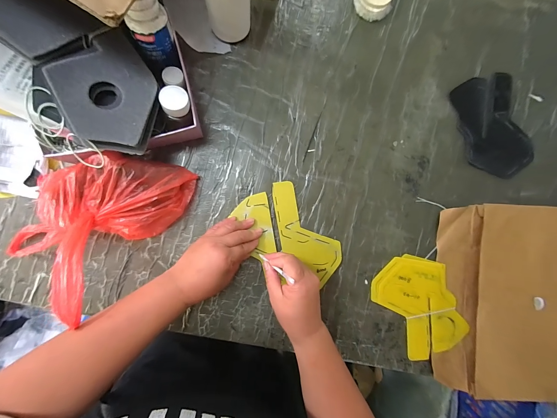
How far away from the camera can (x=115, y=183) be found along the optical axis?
1.041ft

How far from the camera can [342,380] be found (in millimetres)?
321

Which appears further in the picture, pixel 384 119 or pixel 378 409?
pixel 378 409

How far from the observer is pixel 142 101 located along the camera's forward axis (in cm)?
30.3

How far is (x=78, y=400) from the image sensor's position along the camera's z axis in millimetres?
248

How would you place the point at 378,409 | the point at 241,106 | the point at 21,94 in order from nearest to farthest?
the point at 21,94 < the point at 241,106 < the point at 378,409

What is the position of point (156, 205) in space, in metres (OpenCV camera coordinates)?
(-0.181, -0.005, 0.352)

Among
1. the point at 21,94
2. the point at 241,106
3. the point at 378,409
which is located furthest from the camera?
the point at 378,409

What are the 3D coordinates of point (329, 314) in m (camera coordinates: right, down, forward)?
(0.090, 0.185, 0.416)

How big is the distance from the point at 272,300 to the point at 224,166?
22.4cm

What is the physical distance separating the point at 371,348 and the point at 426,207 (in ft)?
0.898

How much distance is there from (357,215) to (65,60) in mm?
457

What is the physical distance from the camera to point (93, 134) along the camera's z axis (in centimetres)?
28.5

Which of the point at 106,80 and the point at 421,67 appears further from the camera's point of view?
the point at 421,67

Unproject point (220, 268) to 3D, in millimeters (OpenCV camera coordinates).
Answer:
(-79, 81, 324)

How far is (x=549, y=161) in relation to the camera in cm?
43.5

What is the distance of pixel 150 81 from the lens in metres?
0.308

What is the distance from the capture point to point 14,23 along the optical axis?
258mm

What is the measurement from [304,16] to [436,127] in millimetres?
302

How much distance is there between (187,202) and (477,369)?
57.9 cm

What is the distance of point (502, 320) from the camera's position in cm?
42.0

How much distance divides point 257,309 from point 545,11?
0.736 m

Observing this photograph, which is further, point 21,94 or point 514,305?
point 514,305
